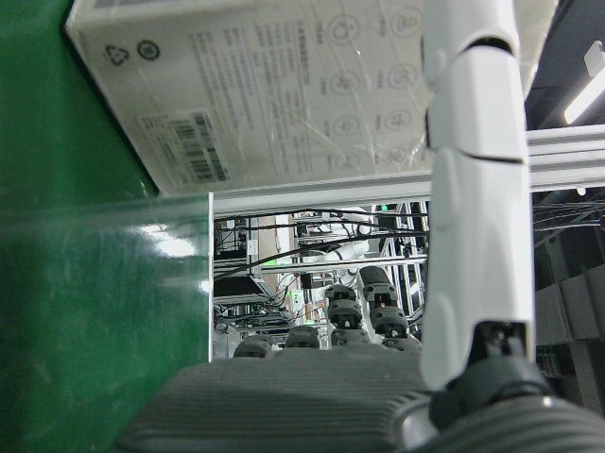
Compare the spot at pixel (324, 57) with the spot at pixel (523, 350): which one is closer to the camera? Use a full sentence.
Of the spot at pixel (324, 57) and the spot at pixel (523, 350), nearest the camera position is the spot at pixel (523, 350).
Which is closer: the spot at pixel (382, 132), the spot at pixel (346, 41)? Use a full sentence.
Of the spot at pixel (382, 132) and the spot at pixel (346, 41), the lower depth value goes to the spot at pixel (346, 41).
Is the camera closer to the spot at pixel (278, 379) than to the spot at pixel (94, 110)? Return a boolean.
True
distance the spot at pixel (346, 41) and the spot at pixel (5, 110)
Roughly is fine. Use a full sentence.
The spot at pixel (346, 41) and the spot at pixel (5, 110) are 99 millimeters apart.
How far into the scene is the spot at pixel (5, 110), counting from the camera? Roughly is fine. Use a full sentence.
From where the picture was taken, the spot at pixel (5, 110) is about 108 millimeters away.
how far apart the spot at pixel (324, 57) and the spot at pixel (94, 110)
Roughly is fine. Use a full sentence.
A string stretched from the spot at pixel (324, 57) to the spot at pixel (94, 110) would measure 83 millimeters.
